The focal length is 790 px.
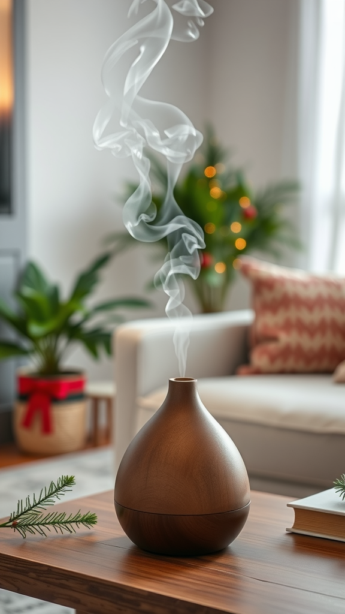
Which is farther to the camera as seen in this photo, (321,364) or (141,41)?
(141,41)

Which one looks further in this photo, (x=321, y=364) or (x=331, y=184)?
(x=331, y=184)

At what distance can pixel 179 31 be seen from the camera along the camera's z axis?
462 centimetres

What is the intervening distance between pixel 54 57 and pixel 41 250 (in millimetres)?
887

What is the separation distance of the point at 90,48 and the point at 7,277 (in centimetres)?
123

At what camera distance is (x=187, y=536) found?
1.02m

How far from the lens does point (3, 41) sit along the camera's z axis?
10.9ft

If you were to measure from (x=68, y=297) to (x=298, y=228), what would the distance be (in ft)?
4.06

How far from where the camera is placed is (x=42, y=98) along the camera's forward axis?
11.9 feet

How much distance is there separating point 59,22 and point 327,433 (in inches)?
98.8

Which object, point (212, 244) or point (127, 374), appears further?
point (212, 244)

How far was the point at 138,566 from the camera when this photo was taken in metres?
1.00

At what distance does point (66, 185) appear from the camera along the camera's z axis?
379 centimetres

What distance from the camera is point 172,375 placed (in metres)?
2.49

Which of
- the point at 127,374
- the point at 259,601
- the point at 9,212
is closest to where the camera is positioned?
the point at 259,601

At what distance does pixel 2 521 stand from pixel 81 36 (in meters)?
3.03

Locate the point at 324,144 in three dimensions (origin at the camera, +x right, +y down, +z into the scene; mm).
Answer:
(749, -799, 3916)

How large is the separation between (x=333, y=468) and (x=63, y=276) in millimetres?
2122

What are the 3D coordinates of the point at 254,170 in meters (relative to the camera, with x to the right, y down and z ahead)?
(0.45, -0.75, 4.35)

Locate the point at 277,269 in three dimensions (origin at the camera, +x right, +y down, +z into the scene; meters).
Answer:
(0.36, -0.13, 2.69)

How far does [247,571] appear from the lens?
0.99m

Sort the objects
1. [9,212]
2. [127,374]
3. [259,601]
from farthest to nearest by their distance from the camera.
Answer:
[9,212] > [127,374] > [259,601]

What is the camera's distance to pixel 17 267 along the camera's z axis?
3465 mm
